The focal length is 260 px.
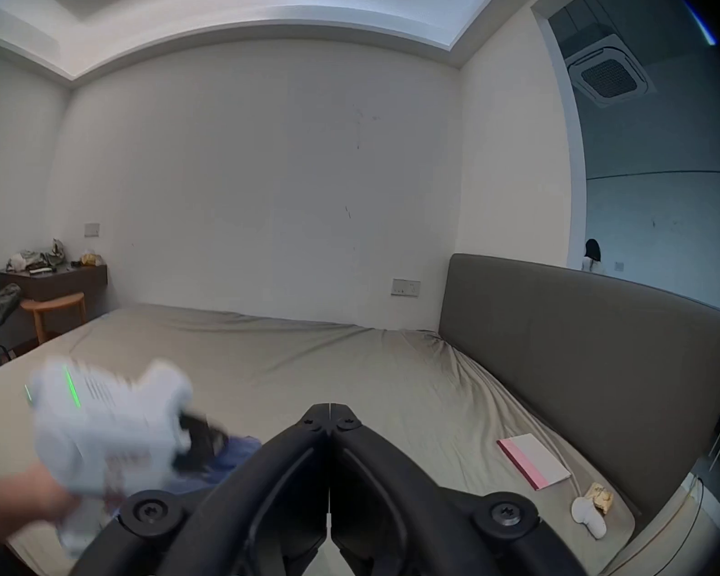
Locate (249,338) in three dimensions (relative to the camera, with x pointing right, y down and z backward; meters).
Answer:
(-0.499, 0.230, -1.076)

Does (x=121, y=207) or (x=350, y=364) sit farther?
(x=121, y=207)

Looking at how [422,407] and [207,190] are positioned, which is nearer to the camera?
[422,407]

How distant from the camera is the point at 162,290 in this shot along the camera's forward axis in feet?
4.204

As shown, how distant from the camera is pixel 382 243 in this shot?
1.455m

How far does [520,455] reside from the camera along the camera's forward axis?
0.514m

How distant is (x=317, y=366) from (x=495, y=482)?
71.4 cm

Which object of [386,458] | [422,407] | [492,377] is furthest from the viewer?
[492,377]

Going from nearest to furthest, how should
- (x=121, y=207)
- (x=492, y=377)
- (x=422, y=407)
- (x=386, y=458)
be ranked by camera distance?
(x=386, y=458) < (x=422, y=407) < (x=492, y=377) < (x=121, y=207)

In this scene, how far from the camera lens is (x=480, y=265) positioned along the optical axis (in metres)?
1.183

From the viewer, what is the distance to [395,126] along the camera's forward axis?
135.1cm

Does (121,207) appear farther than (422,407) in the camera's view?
Yes

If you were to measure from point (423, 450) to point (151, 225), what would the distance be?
5.797 feet

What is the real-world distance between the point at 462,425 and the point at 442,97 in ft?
5.947

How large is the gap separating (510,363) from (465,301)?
457 millimetres

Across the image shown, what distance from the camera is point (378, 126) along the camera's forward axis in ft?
4.390

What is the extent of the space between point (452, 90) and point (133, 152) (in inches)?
85.37

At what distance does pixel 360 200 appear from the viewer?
1.396 m

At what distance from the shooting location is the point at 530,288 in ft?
2.767

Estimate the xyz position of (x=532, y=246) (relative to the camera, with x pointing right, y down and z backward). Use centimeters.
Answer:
(71.6, -17.4, -91.4)

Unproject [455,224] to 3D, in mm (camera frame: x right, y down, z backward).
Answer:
(596, -392, -1506)

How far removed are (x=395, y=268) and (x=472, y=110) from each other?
114.0 cm

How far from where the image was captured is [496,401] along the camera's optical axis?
795 mm
